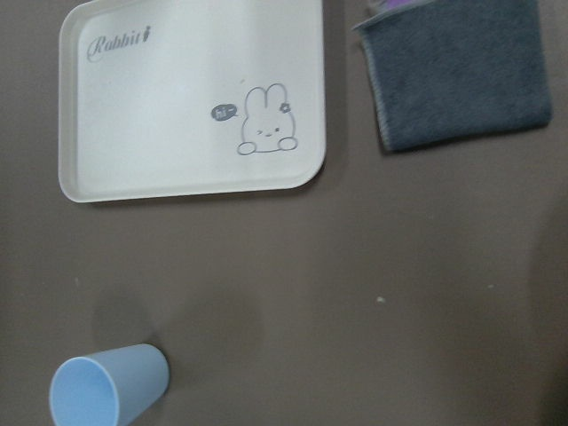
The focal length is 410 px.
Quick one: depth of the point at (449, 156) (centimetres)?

32.7 cm

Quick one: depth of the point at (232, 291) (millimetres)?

392 mm

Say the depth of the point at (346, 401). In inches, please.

13.8 in

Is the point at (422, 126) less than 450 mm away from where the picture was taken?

yes

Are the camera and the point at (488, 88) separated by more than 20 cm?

yes

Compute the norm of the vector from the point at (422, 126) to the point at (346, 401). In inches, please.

9.3 in

